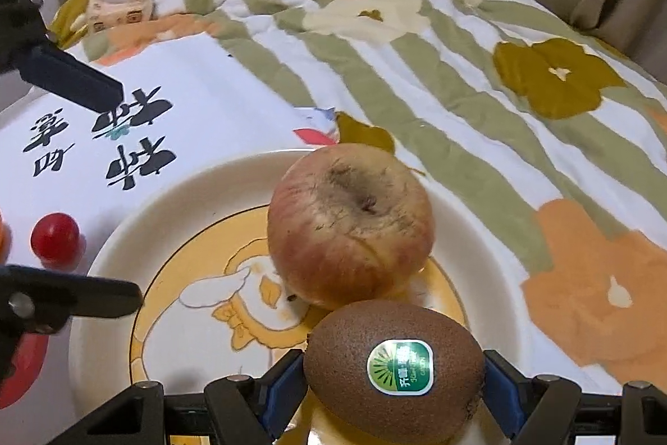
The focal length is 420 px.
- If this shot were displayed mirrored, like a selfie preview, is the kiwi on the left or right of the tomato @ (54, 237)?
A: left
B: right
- A: left
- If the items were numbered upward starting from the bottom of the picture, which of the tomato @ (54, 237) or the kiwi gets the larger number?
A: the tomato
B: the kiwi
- A: the tomato
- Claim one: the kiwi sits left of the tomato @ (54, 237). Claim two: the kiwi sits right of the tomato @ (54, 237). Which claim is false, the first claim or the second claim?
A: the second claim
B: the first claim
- B: the first claim
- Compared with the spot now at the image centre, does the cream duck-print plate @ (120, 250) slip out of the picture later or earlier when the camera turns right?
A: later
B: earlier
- B: earlier
